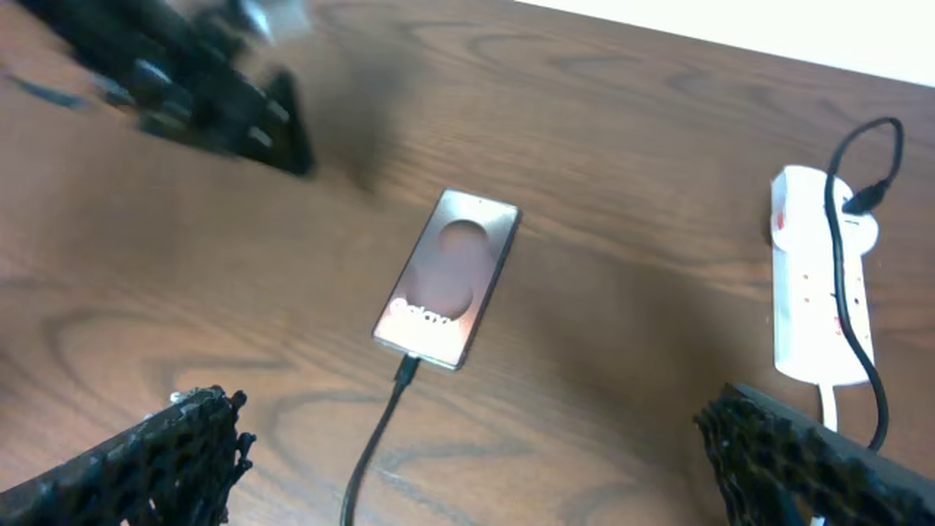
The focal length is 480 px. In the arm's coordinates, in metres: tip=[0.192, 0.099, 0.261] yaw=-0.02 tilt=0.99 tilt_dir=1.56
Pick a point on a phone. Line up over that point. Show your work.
Phone: pixel (430, 316)
Going straight down, the gripper lands at: (468, 521)
Gap right in the picture: about -0.032 m
Gap up in the picture: about 0.152 m
Picture right, in the arm's axes = (cos(yaw), sin(yaw)) = (cos(-0.02), sin(-0.02)) = (1.000, -0.020)
Picture up, in the arm's axes = (-sin(yaw), cos(yaw)) = (0.020, 1.000)
Move = gap right * picture right + gap up * picture up = -0.032 * (1.000, -0.020) + 0.152 * (0.020, 1.000) = (-0.029, 0.153) m
Goal = tip + move = (0.192, 0.099) + (-0.029, 0.153) = (0.163, 0.252) m
Distance to move = sqrt((-0.029)^2 + 0.153^2) = 0.156 m
Lined up already (within 0.02 m)? 0.156 >= 0.02, so no
